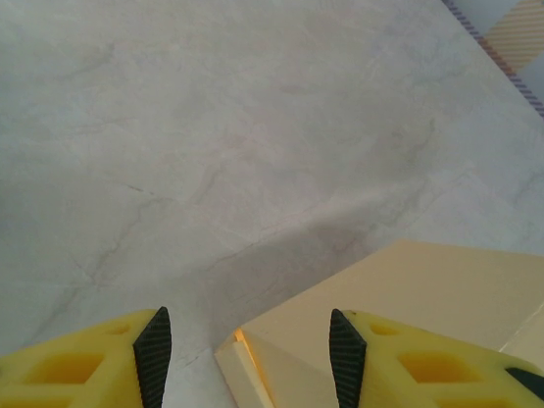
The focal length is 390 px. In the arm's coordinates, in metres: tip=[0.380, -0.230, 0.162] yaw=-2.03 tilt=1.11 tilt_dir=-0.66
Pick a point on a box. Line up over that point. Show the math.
Box: at (495, 300)
Where the gripper would land: (149, 398)
Offset right in the picture ≈ 0.130 m
Offset up in the picture ≈ 0.031 m
Picture right, in the arm's axes = (cos(yaw), sin(yaw)) = (cos(-2.03), sin(-2.03)) = (-0.443, -0.896)
Picture up, in the arm's axes = (-sin(yaw), cos(yaw)) = (0.896, -0.443)
Move = offset right * picture right + offset up * picture up = 0.130 * (-0.443, -0.896) + 0.031 * (0.896, -0.443) = (-0.030, -0.130) m
Goal = tip + move = (0.380, -0.230) + (-0.030, -0.130) = (0.350, -0.360) m
Length of the move = sqrt((-0.030)^2 + (-0.130)^2) = 0.133 m
Lined up to begin with (within 0.02 m)? 0.133 >= 0.02, so no
